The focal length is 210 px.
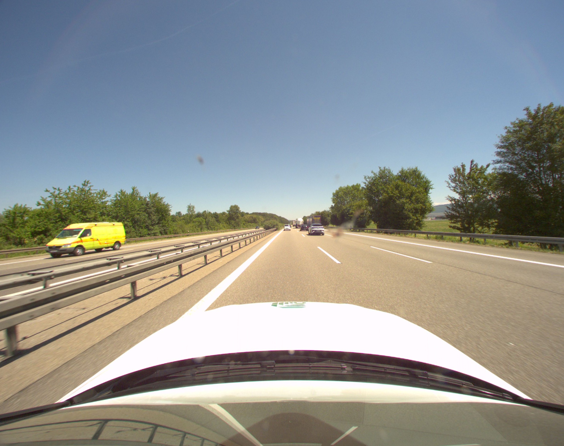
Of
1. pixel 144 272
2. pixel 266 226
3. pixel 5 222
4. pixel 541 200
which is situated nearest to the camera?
pixel 144 272

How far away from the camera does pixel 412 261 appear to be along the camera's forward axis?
8.39 meters

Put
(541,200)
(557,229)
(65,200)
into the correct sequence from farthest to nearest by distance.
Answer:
(65,200), (541,200), (557,229)

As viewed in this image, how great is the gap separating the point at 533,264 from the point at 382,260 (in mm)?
5018

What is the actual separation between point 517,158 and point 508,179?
159 cm

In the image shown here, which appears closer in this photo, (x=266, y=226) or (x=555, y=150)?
(x=555, y=150)

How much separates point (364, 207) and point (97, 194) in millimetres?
48046

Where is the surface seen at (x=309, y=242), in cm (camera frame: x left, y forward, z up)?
(-199, 1756, -169)

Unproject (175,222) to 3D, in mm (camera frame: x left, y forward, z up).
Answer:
(26750, 51243, -211)

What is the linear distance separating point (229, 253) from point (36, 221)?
24.1m

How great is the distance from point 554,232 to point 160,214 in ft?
167

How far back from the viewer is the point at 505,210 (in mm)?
16779

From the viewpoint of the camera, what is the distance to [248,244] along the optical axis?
56.8 feet

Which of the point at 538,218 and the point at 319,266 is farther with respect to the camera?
the point at 538,218

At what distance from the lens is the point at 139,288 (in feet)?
17.6

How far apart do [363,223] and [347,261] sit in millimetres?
44363

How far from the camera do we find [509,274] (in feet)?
20.0

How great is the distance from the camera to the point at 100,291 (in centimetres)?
344

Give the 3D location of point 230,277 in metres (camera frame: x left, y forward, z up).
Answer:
(1.60, 6.12, -1.59)

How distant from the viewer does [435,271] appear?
6.51 metres

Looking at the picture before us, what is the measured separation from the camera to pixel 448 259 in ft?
28.1

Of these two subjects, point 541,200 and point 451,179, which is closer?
point 541,200

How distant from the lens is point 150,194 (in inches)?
1607
